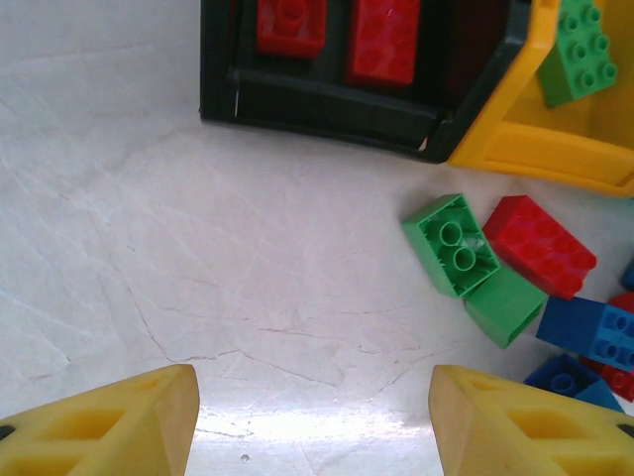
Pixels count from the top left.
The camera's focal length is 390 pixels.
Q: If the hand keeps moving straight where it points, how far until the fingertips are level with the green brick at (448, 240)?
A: Approx. 122 millimetres
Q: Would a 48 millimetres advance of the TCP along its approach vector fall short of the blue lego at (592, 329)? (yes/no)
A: Yes
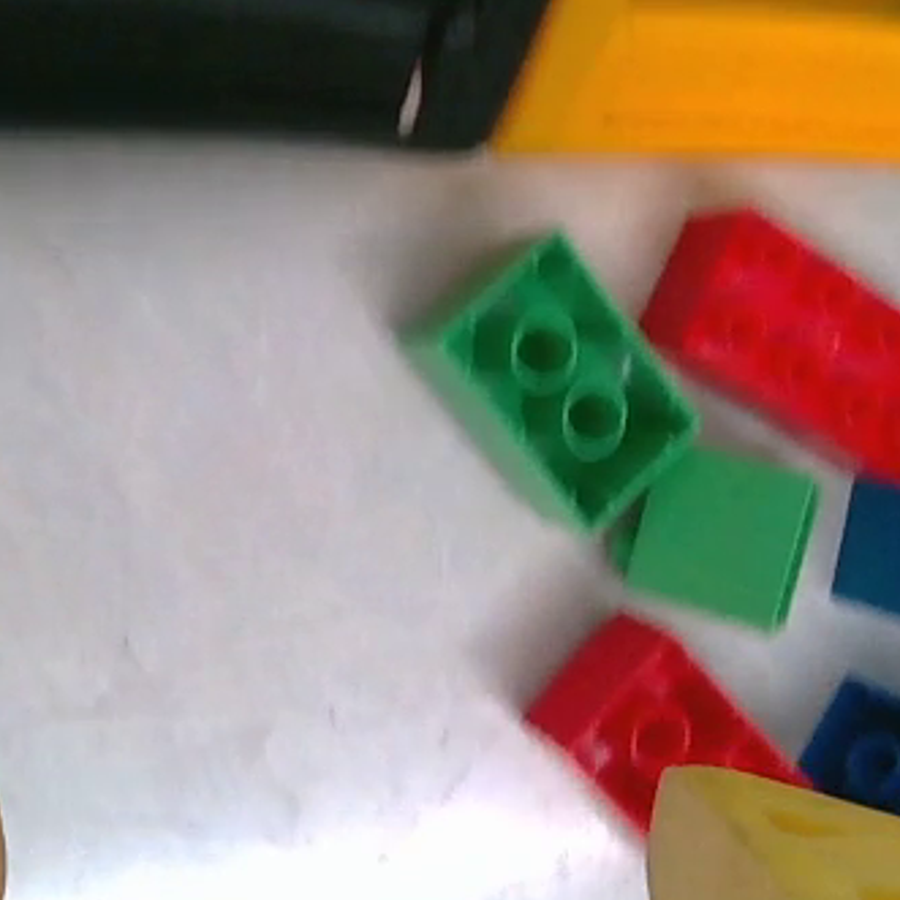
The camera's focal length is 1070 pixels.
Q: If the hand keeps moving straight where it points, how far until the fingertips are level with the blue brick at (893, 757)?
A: Approx. 104 millimetres
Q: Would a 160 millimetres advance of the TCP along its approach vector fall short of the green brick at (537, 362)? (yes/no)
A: No
